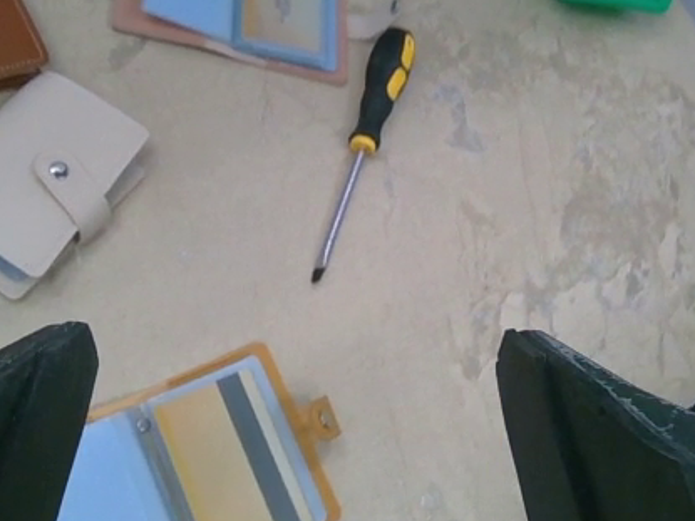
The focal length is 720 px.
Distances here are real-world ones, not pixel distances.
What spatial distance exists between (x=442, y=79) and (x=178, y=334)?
0.927 ft

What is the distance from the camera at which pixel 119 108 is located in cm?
41.9

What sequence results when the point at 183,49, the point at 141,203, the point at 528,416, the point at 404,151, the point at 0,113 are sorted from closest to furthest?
the point at 528,416
the point at 0,113
the point at 141,203
the point at 183,49
the point at 404,151

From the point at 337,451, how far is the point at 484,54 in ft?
1.10

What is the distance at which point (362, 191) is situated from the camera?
0.47m

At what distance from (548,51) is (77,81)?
1.264 feet

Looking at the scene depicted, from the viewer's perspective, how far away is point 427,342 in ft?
1.50

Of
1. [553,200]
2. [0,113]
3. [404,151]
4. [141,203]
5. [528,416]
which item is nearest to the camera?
[528,416]

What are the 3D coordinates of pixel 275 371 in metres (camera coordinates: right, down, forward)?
(-0.040, 0.061, 0.403)

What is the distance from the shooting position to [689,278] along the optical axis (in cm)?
57.9

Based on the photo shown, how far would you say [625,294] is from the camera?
544 mm

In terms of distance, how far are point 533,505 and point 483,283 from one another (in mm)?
366

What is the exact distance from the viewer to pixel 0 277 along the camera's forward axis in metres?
0.36

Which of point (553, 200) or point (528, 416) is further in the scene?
point (553, 200)

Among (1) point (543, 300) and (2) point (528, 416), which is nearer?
(2) point (528, 416)

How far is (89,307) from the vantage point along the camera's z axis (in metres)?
0.38

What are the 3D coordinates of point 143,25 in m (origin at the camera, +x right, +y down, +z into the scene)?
(-0.127, -0.145, 0.436)

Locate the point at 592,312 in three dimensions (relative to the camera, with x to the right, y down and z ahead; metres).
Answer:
(0.176, 0.037, 0.523)

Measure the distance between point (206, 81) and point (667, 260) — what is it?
38.3 centimetres

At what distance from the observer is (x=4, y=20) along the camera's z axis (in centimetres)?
37.9

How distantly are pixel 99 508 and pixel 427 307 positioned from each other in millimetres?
227

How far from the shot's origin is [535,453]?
0.416 feet
